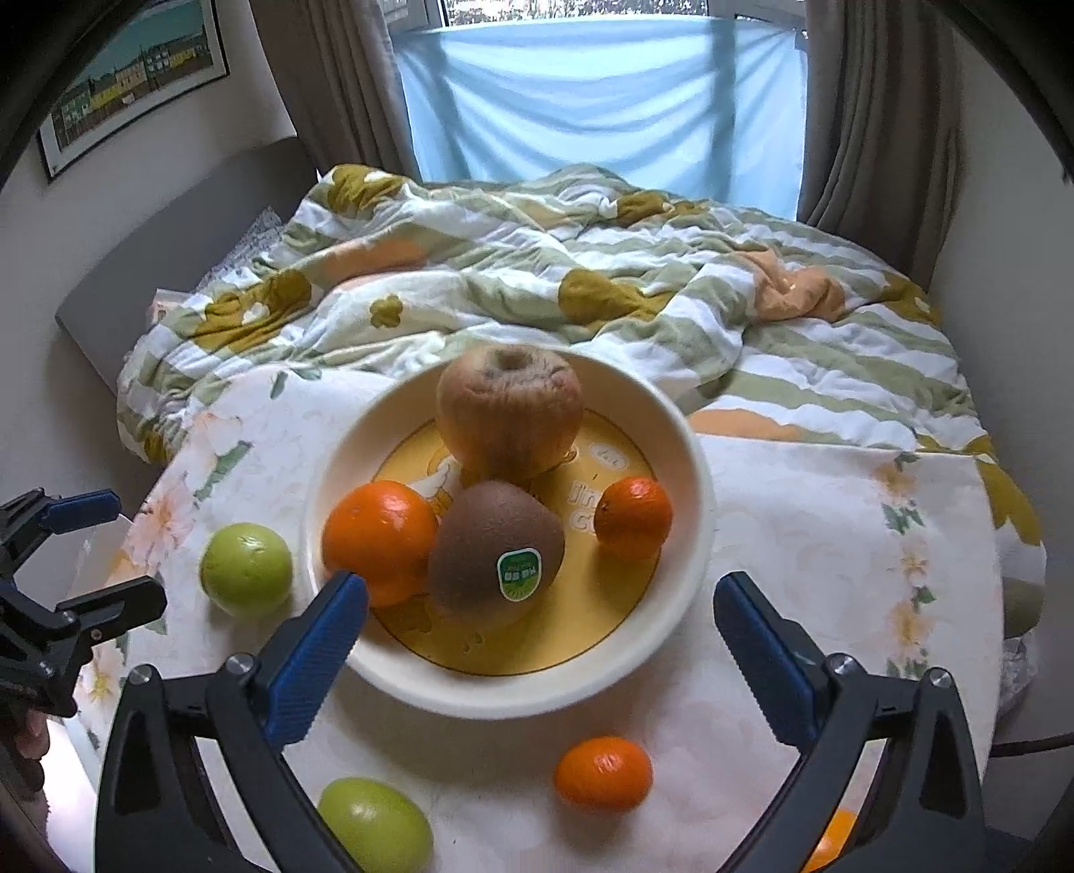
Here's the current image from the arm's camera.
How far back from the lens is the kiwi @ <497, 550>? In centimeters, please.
Maybe 15.1 centimeters.
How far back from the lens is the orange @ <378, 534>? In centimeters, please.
Maybe 15.8 centimeters.
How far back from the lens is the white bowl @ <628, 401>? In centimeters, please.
Maybe 21.9 centimeters.
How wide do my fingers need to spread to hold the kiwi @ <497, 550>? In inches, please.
My estimate is 1.9 inches.
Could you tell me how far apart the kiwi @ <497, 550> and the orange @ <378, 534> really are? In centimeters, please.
Around 5.1 centimeters, point to point.
